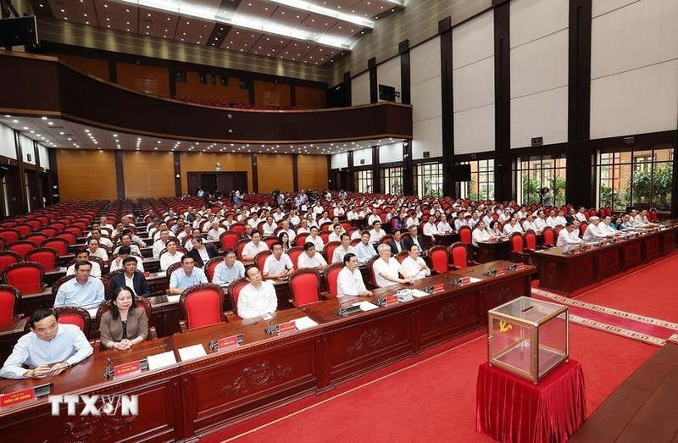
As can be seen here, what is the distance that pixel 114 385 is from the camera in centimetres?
247

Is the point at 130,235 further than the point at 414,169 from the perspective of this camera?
No

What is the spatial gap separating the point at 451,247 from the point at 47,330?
5.39 metres

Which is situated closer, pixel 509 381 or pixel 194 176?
pixel 509 381

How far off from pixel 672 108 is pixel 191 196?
79.8 ft

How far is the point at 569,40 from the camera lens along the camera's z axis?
13758 millimetres

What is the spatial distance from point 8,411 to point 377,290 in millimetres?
3328

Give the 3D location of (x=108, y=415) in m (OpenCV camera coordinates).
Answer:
(-1.56, 1.32, 2.48)

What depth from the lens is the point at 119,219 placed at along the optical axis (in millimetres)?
12016

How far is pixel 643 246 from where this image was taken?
7809 millimetres

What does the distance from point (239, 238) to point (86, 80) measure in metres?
8.58

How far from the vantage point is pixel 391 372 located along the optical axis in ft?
12.4

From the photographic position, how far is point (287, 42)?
78.1 feet

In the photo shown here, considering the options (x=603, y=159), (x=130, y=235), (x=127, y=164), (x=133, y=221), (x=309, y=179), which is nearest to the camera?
(x=130, y=235)

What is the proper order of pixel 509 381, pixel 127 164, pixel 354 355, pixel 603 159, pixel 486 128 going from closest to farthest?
pixel 509 381 → pixel 354 355 → pixel 603 159 → pixel 486 128 → pixel 127 164

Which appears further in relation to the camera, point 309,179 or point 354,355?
point 309,179

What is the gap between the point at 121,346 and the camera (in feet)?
9.91

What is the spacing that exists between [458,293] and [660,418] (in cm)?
228

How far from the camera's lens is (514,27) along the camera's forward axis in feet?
51.4

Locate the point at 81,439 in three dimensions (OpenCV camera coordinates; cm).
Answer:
(-170, 144, 241)

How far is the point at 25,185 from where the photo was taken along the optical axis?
14328mm

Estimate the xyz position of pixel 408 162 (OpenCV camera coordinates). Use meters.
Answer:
(4.24, -3.64, 22.38)

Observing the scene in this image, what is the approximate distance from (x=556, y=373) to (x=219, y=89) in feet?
89.9
